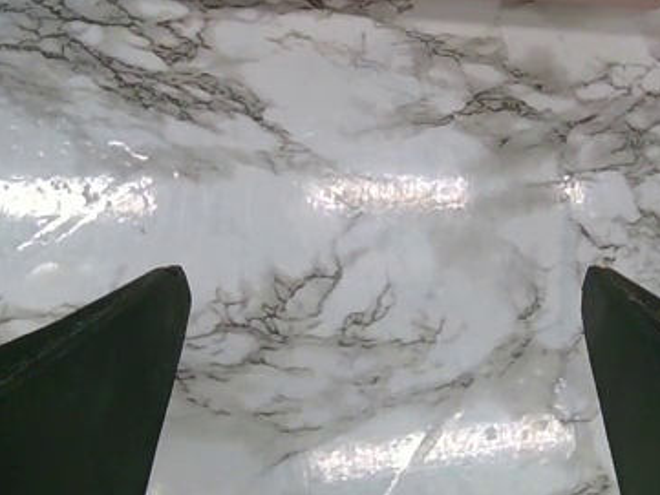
Judge whether the surface at (545, 380) lies more than 50 centimetres away from the camera. -> No.
Depth reading at the surface at (212, 296)? Round it. Spell it out. -> Thirty-one centimetres.
How far does the surface at (419, 200) lie from the point of view of this shot? Round it. Spell it out. -> Thirty-three centimetres.
At what distance from the camera does the surface at (309, 221) appear? Round it. Spell it out. -> Thirty-two centimetres.
Can you tell if the surface at (289, 225) is more than 20 centimetres away from the camera? -> Yes.
